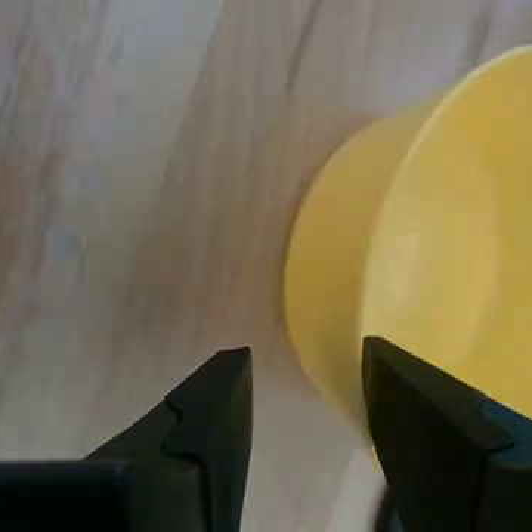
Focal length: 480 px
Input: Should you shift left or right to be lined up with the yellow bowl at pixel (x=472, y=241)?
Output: My answer: right.
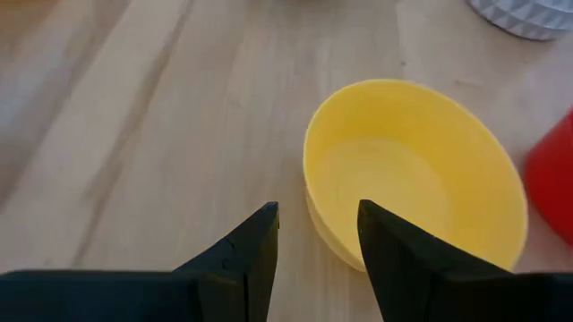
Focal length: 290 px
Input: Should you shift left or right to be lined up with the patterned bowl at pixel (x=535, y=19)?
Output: My answer: right.
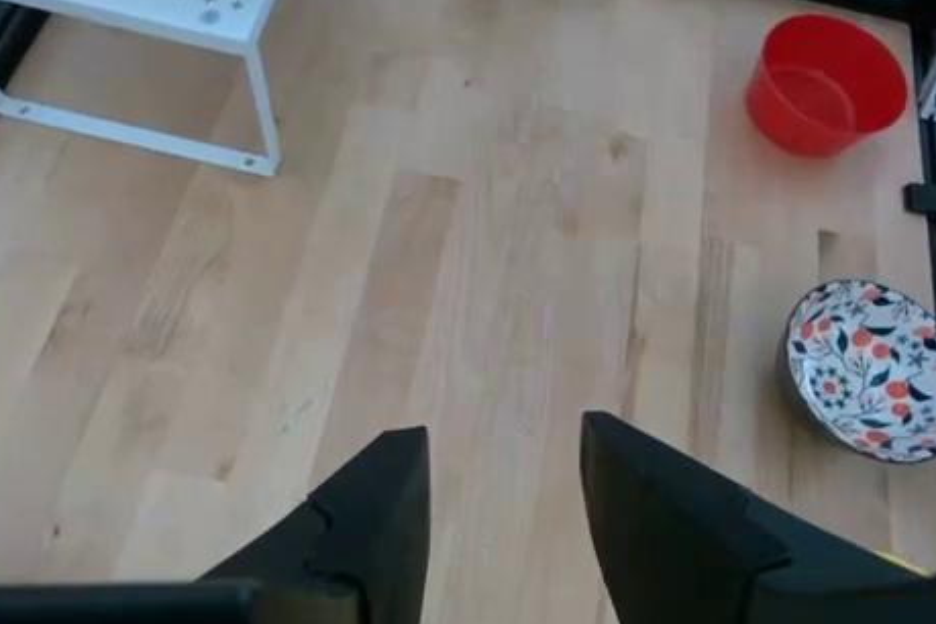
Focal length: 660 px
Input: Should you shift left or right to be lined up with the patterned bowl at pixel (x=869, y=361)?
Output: My answer: right.
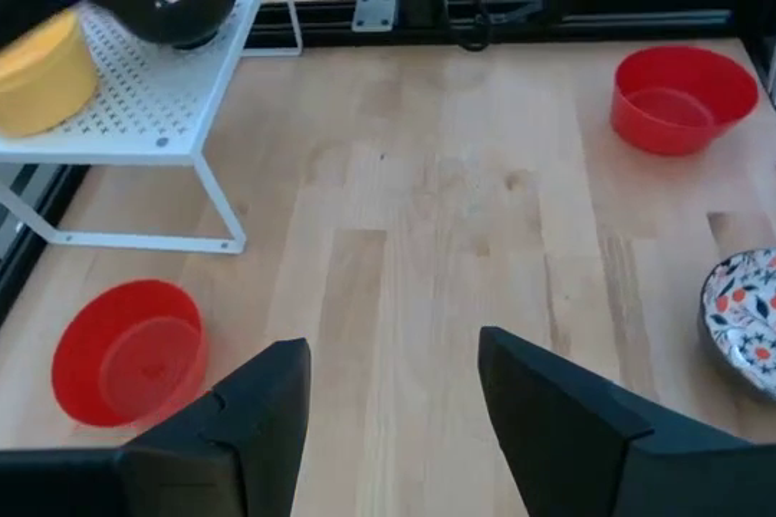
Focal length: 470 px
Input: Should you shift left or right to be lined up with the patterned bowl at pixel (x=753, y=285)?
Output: My answer: right.
